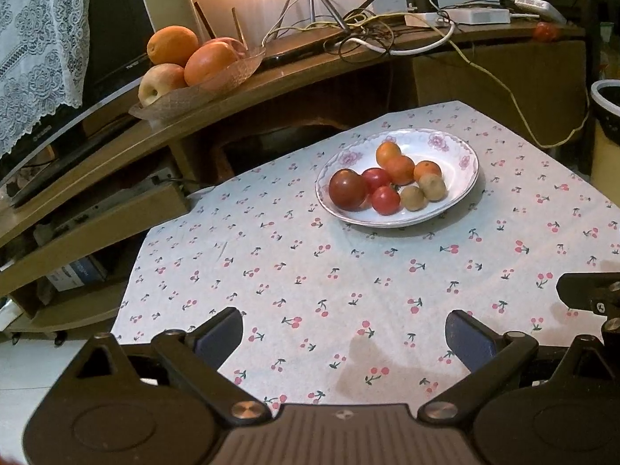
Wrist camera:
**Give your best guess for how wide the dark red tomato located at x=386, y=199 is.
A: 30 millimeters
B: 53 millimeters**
A

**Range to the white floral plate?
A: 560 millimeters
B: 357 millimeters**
B

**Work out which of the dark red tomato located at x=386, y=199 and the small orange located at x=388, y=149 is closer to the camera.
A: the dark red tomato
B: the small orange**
A

